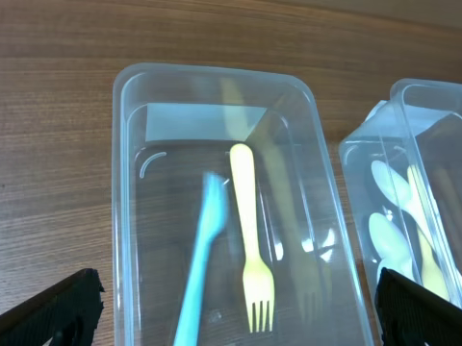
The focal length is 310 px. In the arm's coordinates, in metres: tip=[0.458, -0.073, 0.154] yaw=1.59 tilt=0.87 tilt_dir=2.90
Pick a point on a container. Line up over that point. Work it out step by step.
Container: pixel (437, 134)
Going straight down, the gripper lands at: (178, 290)
Gap right in the picture ~ 0.265 m
Gap up in the picture ~ 0.164 m
Picture right, in the arm's axes = (cos(yaw), sin(yaw)) = (cos(1.59), sin(1.59)) = (-0.019, 1.000)
Picture up, in the arm's axes = (-sin(yaw), cos(yaw)) = (-1.000, -0.019)
Move = gap right * picture right + gap up * picture up = 0.265 * (-0.019, 1.000) + 0.164 * (-1.000, -0.019) = (-0.169, 0.262) m
Target = tip + move = (0.458, -0.073) + (-0.169, 0.262) = (0.289, 0.189) m
Length of the move = sqrt((-0.169)**2 + 0.262**2) = 0.312 m
Lined up before the move (within 0.02 m)? 0.312 >= 0.02, so no
